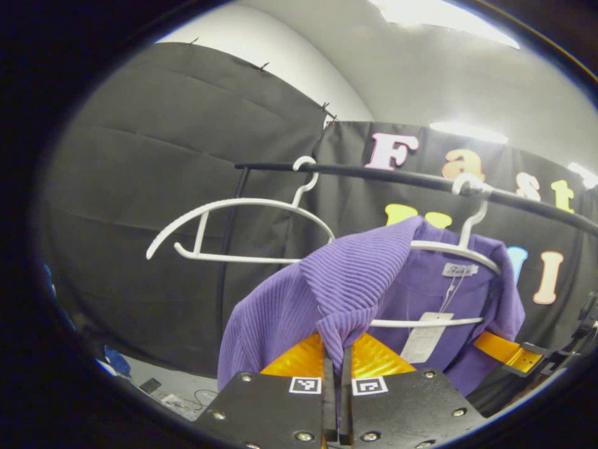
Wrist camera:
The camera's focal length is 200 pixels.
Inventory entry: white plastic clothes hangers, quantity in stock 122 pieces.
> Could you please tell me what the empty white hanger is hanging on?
The empty white hanger is hanging on the black rail.
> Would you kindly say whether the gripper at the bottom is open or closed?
Closed, pinching some fabric.
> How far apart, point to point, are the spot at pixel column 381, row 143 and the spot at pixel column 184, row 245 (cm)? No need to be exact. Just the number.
123
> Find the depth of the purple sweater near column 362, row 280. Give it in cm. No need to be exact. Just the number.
12
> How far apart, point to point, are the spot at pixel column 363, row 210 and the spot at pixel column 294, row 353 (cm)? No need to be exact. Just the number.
98
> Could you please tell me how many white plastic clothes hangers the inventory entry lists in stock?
The inventory entry lists 122 pieces in stock.
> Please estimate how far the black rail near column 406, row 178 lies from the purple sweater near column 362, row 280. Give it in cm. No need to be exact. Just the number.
17
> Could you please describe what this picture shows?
A gripper holds part of a ribbed purple garment on a white hanger, with an empty white hanger nearby on a black rail and colourful letters on a dark backdrop.
